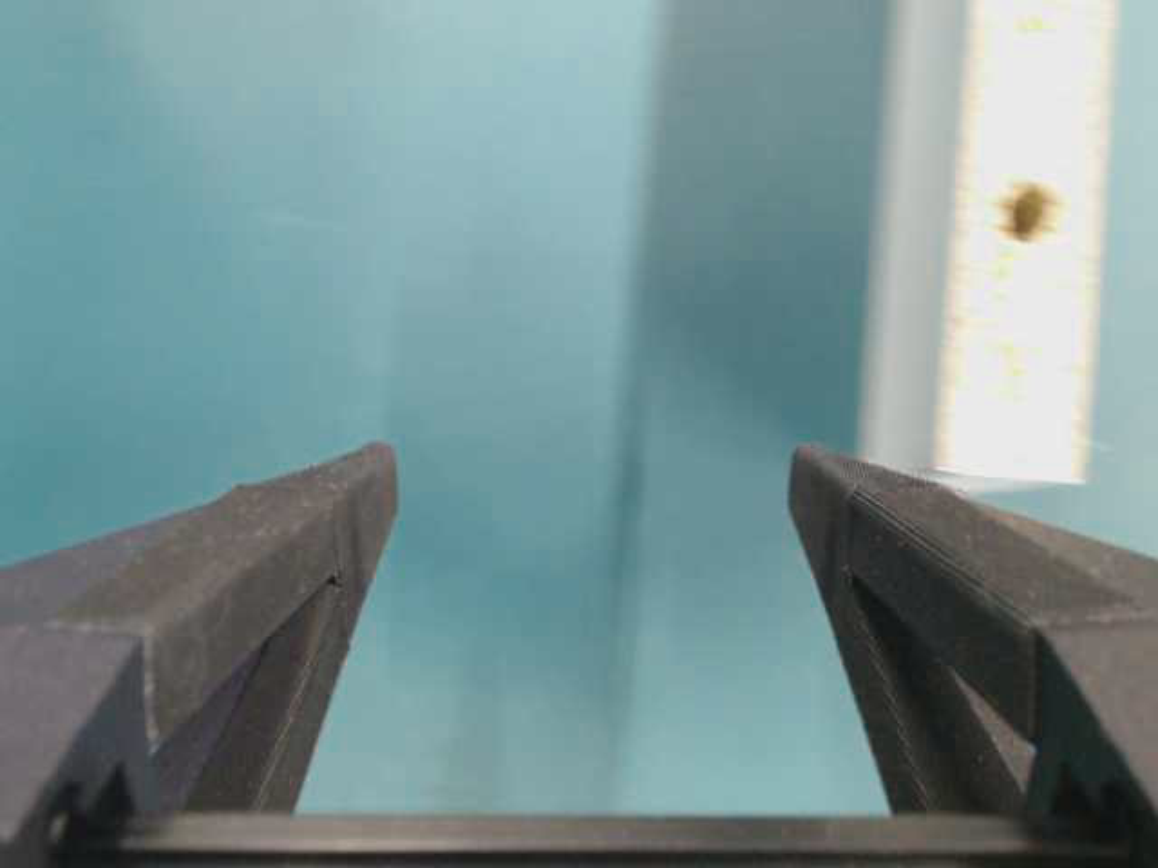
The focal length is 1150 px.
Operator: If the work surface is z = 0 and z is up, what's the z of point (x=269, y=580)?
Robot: 11.3 cm.
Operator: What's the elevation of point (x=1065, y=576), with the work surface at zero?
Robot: 11.9 cm.
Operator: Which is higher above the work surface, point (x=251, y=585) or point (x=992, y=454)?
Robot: Point (x=251, y=585).
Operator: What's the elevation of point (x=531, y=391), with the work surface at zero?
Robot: 0.0 cm.
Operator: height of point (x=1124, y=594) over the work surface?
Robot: 12.3 cm.
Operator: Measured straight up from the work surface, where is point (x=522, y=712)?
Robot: 0.0 cm.
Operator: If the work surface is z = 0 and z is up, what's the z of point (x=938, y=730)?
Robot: 9.7 cm.
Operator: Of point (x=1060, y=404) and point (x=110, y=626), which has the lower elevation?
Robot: Point (x=1060, y=404).
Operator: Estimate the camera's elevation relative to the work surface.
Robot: 19.9 cm.
